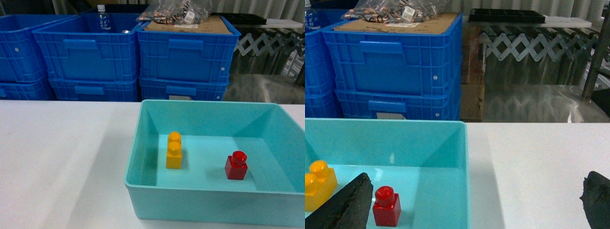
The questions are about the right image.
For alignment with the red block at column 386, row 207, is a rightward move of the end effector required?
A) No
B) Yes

A) No

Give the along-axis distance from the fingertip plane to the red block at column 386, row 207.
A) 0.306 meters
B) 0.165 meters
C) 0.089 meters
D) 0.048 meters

B) 0.165 meters

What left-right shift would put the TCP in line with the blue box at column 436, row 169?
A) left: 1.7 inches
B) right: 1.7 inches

A) left: 1.7 inches

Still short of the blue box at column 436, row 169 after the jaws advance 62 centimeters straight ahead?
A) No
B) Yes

A) No

